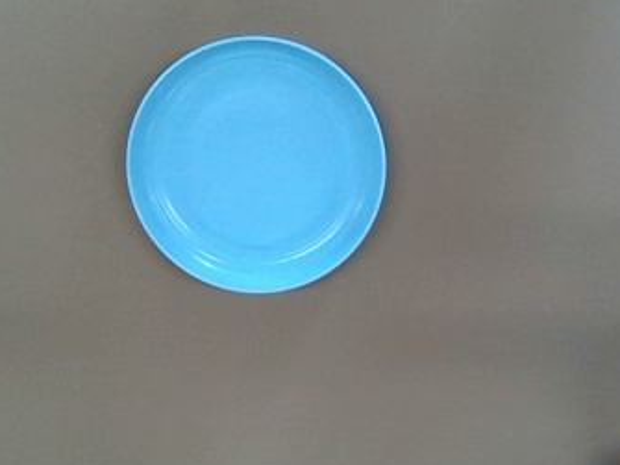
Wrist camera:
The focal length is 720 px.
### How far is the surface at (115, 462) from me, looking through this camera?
The surface at (115, 462) sits about 25 in away.

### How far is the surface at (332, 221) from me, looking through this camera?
The surface at (332, 221) sits about 23 in away.

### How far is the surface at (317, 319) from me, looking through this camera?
The surface at (317, 319) sits about 24 in away.

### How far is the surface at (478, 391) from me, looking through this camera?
The surface at (478, 391) sits about 24 in away.

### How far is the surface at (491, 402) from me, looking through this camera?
The surface at (491, 402) sits about 25 in away.

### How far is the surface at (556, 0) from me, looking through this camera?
The surface at (556, 0) sits about 21 in away.

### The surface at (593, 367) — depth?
Depth: 24 in.

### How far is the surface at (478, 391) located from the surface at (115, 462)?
Looks like 13 in.

